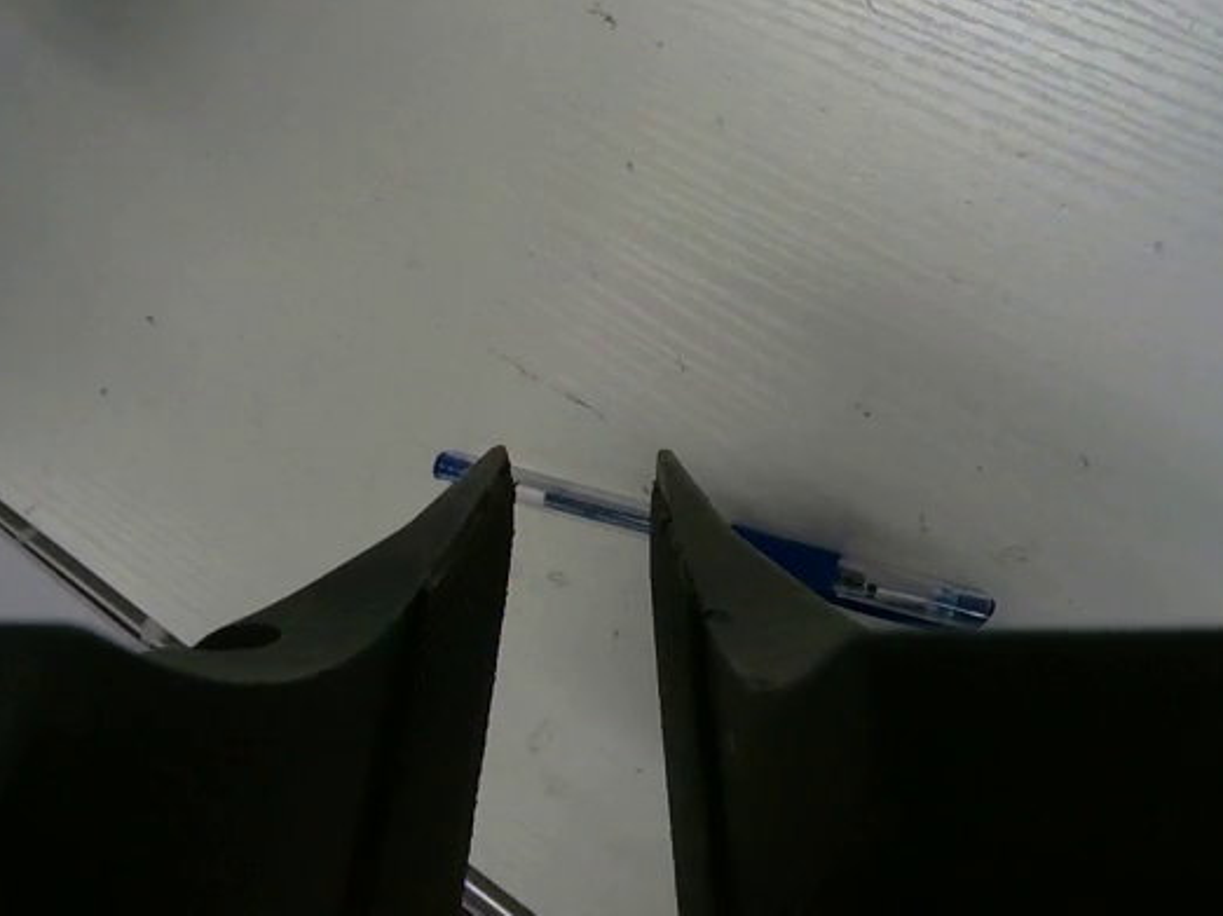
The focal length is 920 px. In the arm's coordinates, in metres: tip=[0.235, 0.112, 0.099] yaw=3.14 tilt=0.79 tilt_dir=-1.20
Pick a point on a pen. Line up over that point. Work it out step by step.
Pen: at (886, 593)
Where the gripper would land: (716, 378)
Error right in the image ≈ 0.045 m
Error up in the image ≈ -0.050 m
Image right, in the arm's axes = (cos(yaw), sin(yaw)) = (cos(3.14), sin(3.14)) = (-1.000, 0.002)
Image up, in the arm's axes = (-sin(yaw), cos(yaw)) = (-0.002, -1.000)
Move = error right × image right + error up × image up = 0.045 × (-1.000, 0.002) + (-0.050) × (-0.002, -1.000) = (-0.045, 0.050) m
Target = tip + move = (0.235, 0.112) + (-0.045, 0.050) = (0.190, 0.162) m
Distance to move = √((-0.045)² + 0.050²) = 0.067 m
Lined up already (within 0.02 m)? 0.067 ≥ 0.02, so no
